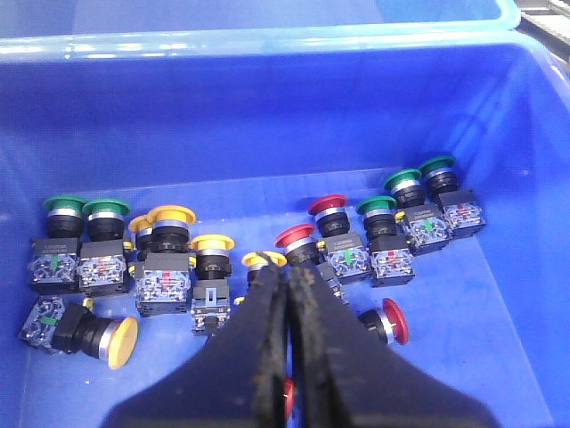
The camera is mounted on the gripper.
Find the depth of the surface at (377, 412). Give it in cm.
5.4 centimeters

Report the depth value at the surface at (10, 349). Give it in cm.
30.9 centimeters

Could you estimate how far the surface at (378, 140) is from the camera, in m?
0.413 meters

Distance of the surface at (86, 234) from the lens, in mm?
371 millimeters

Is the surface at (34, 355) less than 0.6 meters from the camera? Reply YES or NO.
YES

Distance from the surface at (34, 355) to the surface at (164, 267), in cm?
11.9 centimeters

